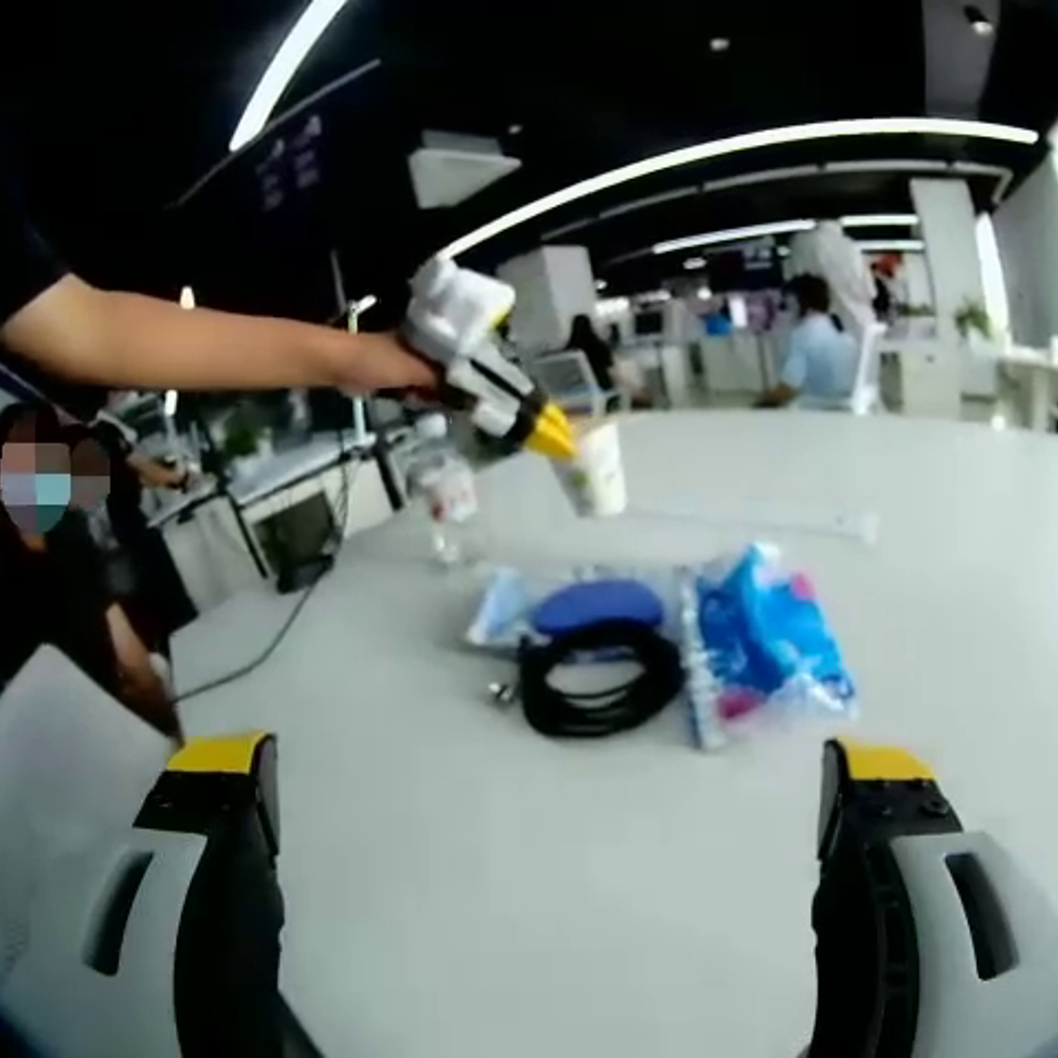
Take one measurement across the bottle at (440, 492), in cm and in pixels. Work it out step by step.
True size: about 6.4 cm
Opposite edges: (421, 499), (475, 480)
Size in the image = sqrt((475 - 421)^2 + (499 - 480)^2) = 57 px
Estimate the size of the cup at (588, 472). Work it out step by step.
True size: about 8.2 cm
Opposite edges: (583, 428), (594, 515)
Size in the image = sqrt((594 - 583)^2 + (515 - 428)^2) = 88 px
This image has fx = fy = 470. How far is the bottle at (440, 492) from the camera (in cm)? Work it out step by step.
Distance from the camera = focal length * true size / size in the image = 470 * 6.4 / 57 = 52.8 cm
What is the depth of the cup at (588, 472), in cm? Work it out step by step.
Distance from the camera = focal length * true size / size in the image = 470 * 8.2 / 88 = 43.8 cm
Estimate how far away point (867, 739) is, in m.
0.200
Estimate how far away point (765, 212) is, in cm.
397.8
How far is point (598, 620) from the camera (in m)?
0.357
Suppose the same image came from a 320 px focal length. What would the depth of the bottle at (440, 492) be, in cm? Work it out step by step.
Distance from the camera = focal length * true size / size in the image = 320 * 6.4 / 57 = 35.9 cm
